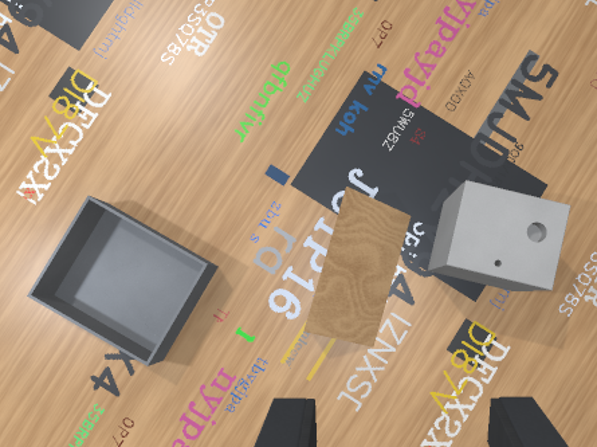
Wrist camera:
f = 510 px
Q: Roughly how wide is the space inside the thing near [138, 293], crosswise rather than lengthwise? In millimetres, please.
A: about 73 millimetres
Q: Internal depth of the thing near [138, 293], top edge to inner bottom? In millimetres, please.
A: about 27 millimetres
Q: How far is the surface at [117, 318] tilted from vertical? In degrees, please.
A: about 90 degrees
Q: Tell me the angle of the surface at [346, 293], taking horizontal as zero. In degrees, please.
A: about 37 degrees
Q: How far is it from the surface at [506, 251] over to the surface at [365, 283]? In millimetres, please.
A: about 99 millimetres
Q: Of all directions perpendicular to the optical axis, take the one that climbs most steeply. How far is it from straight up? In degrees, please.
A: about 80 degrees
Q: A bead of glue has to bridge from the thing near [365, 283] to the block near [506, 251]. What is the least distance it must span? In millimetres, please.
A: about 21 millimetres
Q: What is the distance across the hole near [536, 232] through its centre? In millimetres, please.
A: about 12 millimetres
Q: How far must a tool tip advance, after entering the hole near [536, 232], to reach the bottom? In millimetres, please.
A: about 9 millimetres
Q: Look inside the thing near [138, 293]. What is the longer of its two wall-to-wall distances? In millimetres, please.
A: about 88 millimetres
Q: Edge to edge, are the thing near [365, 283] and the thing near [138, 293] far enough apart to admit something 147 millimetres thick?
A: no
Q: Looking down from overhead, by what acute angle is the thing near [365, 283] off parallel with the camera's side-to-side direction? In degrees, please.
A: about 73 degrees
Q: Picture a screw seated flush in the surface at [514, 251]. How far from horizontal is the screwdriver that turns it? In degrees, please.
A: about 90 degrees
